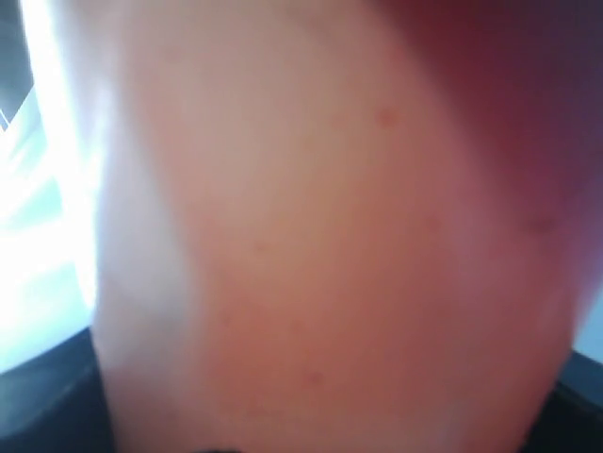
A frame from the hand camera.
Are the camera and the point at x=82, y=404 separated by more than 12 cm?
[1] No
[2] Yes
[1]
